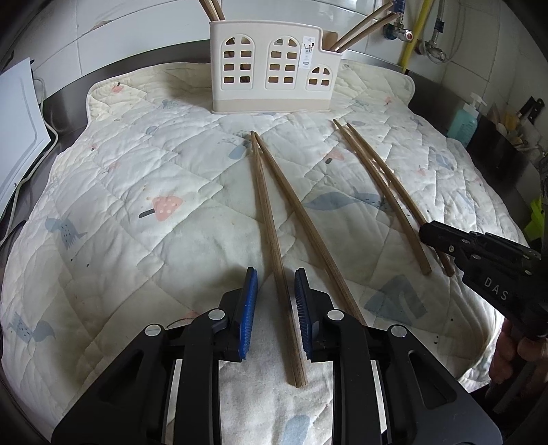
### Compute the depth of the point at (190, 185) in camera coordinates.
172 millimeters

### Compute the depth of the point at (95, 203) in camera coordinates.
149 millimeters

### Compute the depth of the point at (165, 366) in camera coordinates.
50 millimeters

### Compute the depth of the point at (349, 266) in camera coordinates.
137 millimeters

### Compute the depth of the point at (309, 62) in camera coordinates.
235 millimeters

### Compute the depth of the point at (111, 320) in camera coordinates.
93 millimeters

